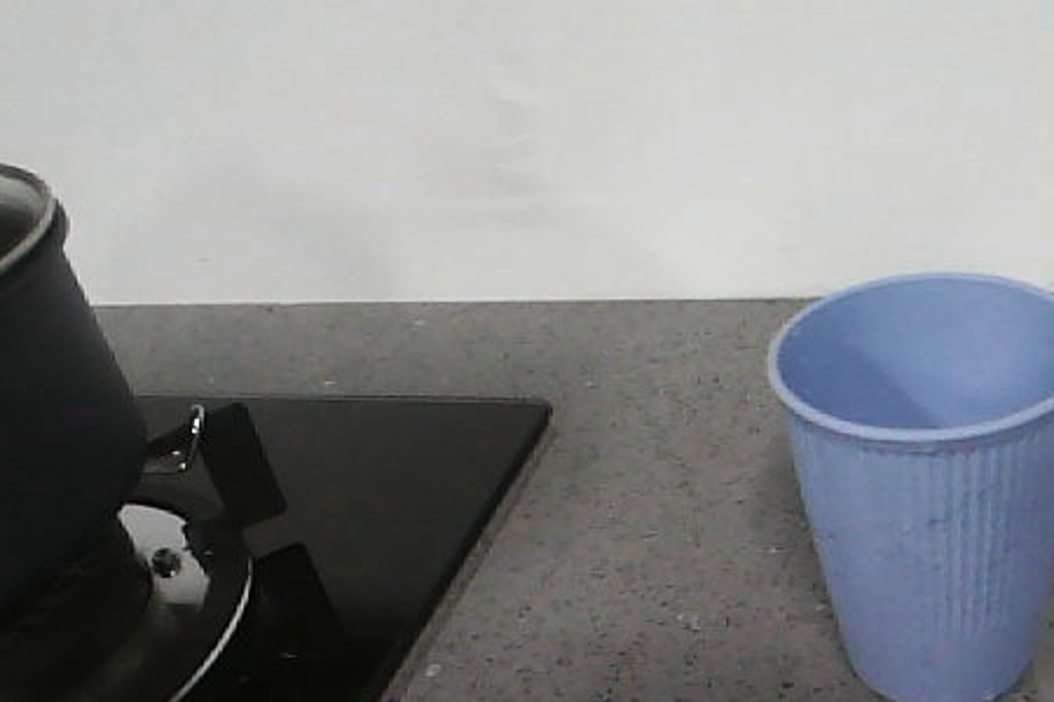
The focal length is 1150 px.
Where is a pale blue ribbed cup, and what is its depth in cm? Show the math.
Pixel: (931, 389)
Edge pixels: (865, 679), (950, 274)
Size in the image = √((950 - 865)² + (679 - 274)²) = 414 px
True size ≈ 12.0 cm
Distance from the camera = focal length · true size / size in the image = 1150 · 12.0 / 414 = 33.3 cm
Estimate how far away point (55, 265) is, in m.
0.335
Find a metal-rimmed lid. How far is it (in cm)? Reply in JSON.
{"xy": [5, 209], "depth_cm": 35.8}
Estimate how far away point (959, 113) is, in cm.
48.4
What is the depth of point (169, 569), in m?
0.408
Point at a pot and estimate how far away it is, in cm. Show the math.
Pixel: (48, 429)
Edge pixels: (48, 188), (48, 581)
Size in the image = 581 - 188 = 393 px
True size ≈ 11.9 cm
Distance from the camera = focal length · true size / size in the image = 1150 · 11.9 / 393 = 34.8 cm
